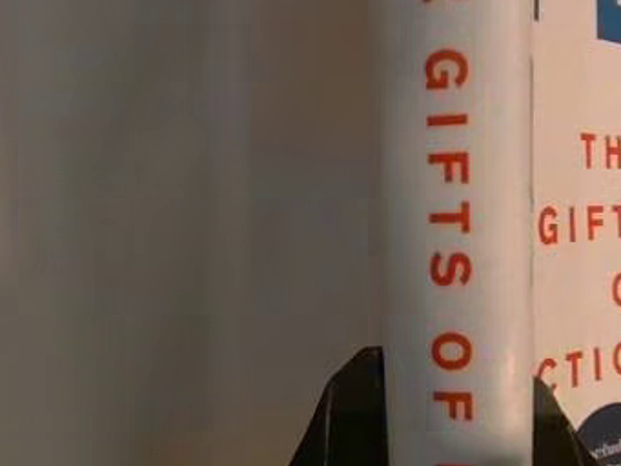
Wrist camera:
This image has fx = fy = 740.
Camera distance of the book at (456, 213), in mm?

62 millimetres

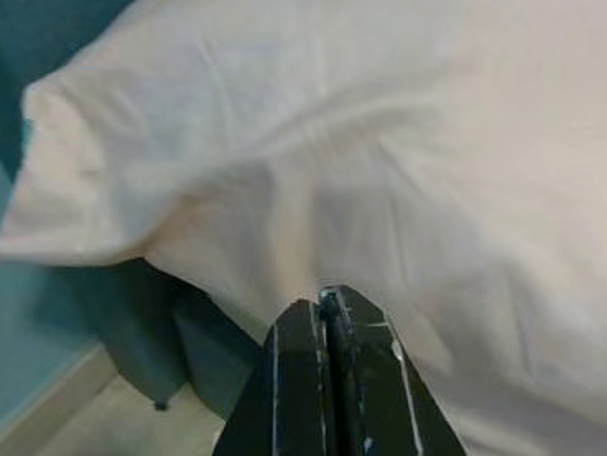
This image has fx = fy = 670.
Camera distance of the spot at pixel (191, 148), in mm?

345 millimetres

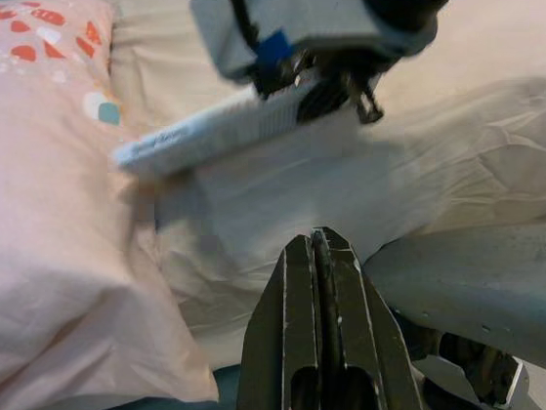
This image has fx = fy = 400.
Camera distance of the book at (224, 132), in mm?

297 millimetres

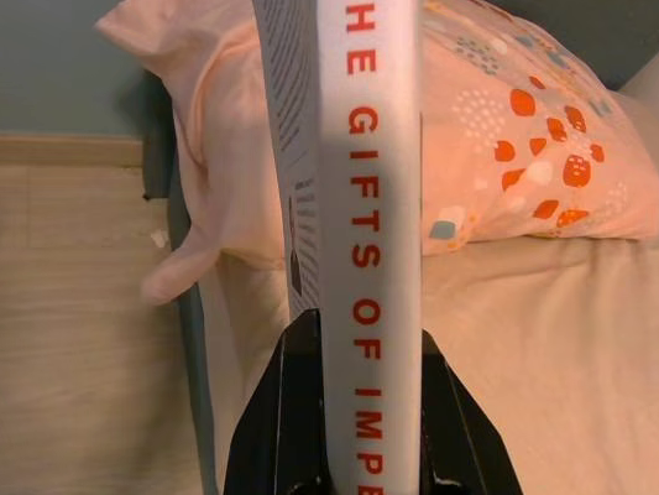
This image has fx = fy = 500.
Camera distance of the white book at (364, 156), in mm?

62 millimetres

